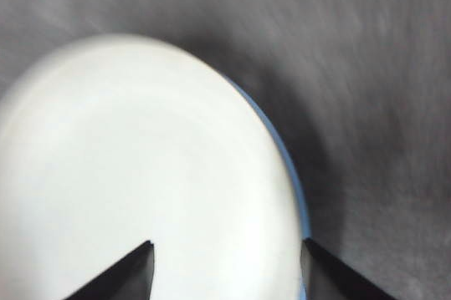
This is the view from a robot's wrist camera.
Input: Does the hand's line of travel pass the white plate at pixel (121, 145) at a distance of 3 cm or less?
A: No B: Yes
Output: A: No
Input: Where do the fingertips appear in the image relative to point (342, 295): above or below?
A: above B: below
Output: A: above
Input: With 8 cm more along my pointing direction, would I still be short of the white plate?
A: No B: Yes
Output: B: Yes
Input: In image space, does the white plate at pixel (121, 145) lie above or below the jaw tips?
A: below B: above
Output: B: above
